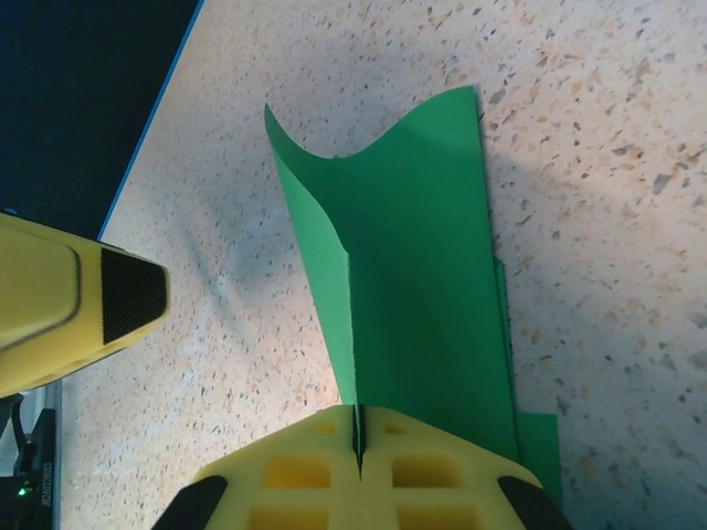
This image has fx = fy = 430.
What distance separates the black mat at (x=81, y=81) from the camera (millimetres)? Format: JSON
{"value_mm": 497}
